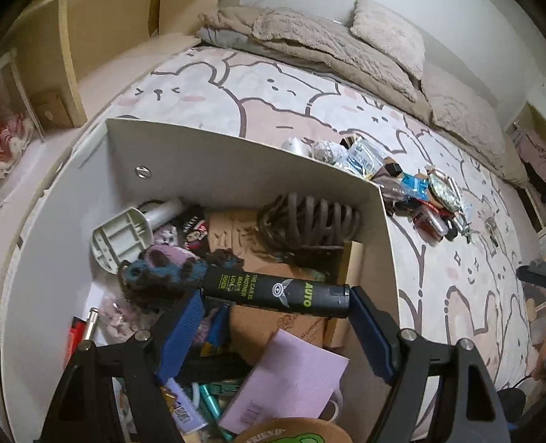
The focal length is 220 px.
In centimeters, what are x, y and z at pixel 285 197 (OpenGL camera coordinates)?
(1.0, 1.9, -17.6)

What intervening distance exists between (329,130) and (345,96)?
0.247 metres

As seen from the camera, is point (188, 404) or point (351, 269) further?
point (351, 269)

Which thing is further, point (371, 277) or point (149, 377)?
point (371, 277)

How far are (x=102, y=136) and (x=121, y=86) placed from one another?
1.050 feet

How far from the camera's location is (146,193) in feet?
0.727

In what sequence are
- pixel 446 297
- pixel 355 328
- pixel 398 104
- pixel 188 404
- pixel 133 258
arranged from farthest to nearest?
pixel 398 104 > pixel 446 297 > pixel 133 258 > pixel 188 404 > pixel 355 328

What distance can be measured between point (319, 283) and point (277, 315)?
0.241 feet

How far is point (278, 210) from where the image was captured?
0.184 meters

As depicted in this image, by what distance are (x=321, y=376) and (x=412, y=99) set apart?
3.143 feet

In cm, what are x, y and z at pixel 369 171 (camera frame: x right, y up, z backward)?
(17.0, 9.0, -36.3)

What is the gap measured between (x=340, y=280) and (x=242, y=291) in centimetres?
10.9

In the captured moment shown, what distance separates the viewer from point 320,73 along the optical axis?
628 mm

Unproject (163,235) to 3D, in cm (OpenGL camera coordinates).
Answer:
(-11.4, -1.3, -21.3)

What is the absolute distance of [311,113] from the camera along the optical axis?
470mm

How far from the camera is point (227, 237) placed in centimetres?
21.3

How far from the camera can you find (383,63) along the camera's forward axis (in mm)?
627

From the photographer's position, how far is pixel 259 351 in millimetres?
146

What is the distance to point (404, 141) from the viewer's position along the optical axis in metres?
0.533

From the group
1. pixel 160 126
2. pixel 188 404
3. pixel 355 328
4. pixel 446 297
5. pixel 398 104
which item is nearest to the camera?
pixel 355 328

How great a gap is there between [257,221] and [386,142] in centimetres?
47.0

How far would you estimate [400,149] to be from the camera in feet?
1.648

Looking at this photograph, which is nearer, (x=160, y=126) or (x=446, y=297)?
(x=160, y=126)
